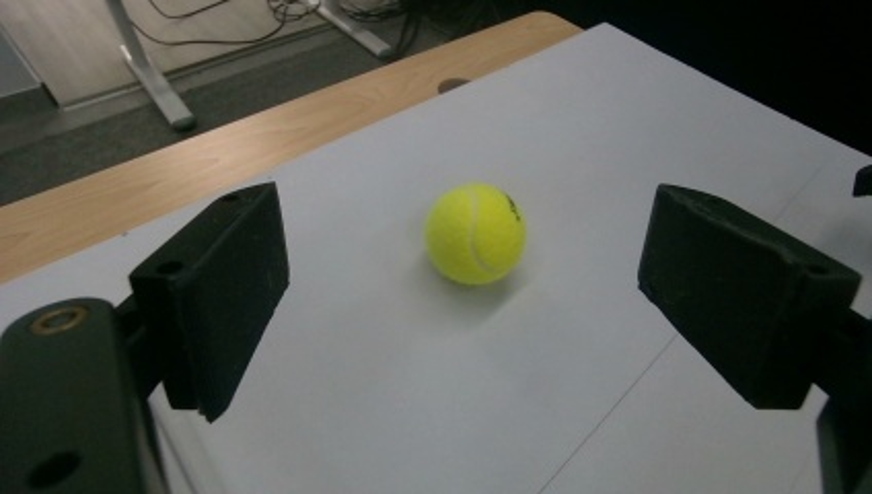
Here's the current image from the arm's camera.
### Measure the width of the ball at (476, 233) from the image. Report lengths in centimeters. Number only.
6.2

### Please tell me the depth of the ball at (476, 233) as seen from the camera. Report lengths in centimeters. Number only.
26.7

